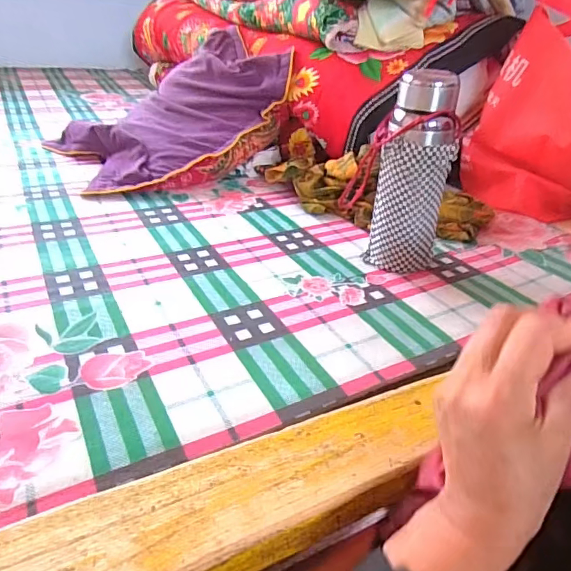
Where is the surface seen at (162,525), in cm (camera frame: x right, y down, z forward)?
(-7.5, 14.5, 28.9)

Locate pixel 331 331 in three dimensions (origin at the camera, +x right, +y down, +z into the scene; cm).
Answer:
(4.8, 4.7, 49.0)

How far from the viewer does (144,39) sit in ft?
4.77

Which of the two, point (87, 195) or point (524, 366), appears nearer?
point (524, 366)

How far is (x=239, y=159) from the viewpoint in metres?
0.86

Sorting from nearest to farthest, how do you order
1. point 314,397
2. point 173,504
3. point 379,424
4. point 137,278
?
point 173,504, point 379,424, point 314,397, point 137,278

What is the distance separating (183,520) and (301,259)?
381mm

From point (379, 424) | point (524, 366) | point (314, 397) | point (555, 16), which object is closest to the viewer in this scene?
point (524, 366)

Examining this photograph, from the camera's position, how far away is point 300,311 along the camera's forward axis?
0.52 meters

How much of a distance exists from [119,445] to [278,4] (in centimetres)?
90.1

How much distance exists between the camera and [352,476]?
0.33 meters

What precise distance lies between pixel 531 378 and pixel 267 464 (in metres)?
0.18

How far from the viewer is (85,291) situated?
1.719 ft

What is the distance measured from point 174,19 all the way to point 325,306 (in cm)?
110.2

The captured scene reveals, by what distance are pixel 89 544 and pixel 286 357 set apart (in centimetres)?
22.4

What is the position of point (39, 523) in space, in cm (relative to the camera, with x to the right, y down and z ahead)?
(-14.9, 14.4, 28.9)

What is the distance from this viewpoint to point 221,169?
840mm

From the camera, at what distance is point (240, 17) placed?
1.07 m

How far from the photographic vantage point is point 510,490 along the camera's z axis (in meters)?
0.25

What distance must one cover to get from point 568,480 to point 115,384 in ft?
1.12

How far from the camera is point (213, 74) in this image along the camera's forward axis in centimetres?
91.0
